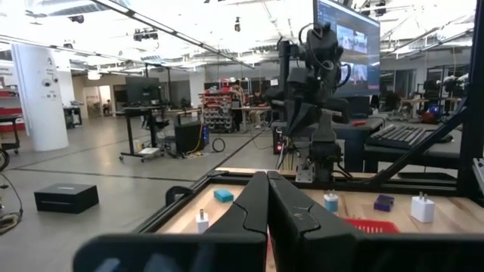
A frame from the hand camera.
Give the true size of the white column seen at (x=39, y=89) along its longest axis.
Answer:
approximately 6.2 feet
Camera distance of the white column seen at (x=39, y=89)?
Answer:
approximately 14.4 feet
